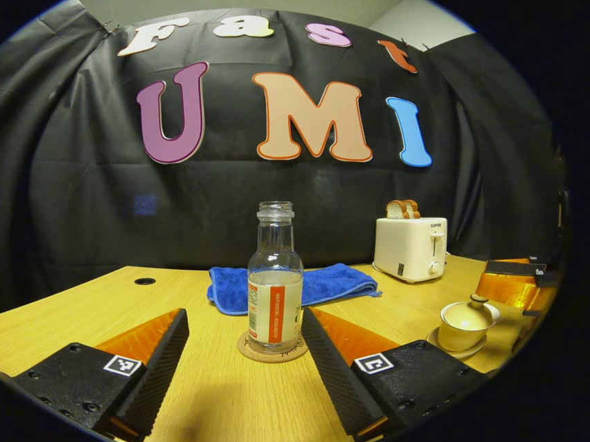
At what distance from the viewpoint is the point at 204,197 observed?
514 millimetres

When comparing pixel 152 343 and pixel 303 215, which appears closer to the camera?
pixel 152 343

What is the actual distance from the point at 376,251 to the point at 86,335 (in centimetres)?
66.3

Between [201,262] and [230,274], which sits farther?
[201,262]

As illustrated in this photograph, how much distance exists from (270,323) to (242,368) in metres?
0.067

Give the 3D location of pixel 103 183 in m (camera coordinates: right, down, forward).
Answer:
(-0.540, -0.124, 0.445)

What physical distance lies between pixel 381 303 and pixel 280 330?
23.0 centimetres

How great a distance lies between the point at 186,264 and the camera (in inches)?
20.87

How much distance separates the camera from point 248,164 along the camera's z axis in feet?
1.710

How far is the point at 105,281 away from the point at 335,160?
0.681m

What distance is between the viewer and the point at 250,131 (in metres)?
0.509

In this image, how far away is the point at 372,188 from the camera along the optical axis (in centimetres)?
59.4

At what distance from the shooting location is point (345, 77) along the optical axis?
1.784 ft

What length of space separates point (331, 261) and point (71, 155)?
888mm

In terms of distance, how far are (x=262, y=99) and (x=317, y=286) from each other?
53.0 centimetres

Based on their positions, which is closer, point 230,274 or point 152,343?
point 152,343

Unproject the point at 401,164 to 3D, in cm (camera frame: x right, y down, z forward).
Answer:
(34.2, -19.0, 60.9)

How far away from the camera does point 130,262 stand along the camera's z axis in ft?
1.629

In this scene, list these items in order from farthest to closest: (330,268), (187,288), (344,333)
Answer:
(330,268)
(187,288)
(344,333)

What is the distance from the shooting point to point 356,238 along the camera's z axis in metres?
0.604

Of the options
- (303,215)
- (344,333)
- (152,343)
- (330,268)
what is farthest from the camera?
(303,215)

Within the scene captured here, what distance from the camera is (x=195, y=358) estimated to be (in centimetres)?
17.7

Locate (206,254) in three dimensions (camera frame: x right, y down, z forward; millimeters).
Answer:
(-229, 102, 533)
